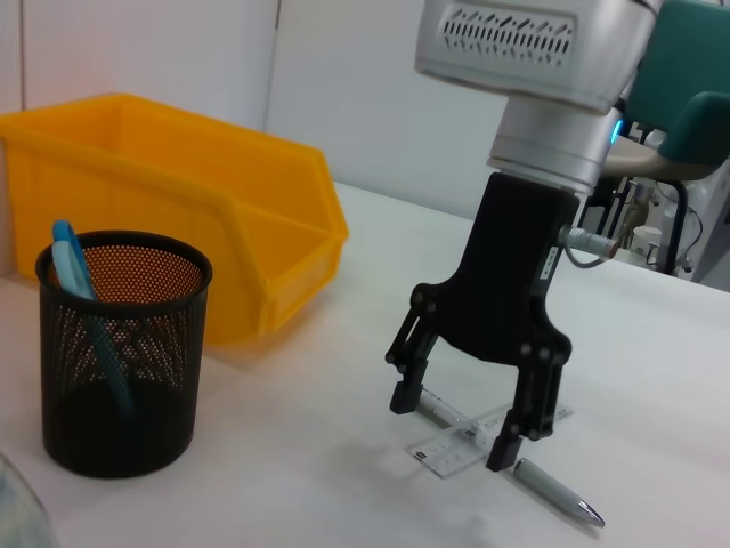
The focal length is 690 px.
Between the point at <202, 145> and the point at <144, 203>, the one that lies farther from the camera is the point at <202, 145>.
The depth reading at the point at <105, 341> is 32 centimeters.
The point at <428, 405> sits 45 centimeters from the camera.
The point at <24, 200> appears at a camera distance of 48 centimeters.
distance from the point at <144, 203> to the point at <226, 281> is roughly 7 centimeters
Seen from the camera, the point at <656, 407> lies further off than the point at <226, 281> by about 8 centimeters.
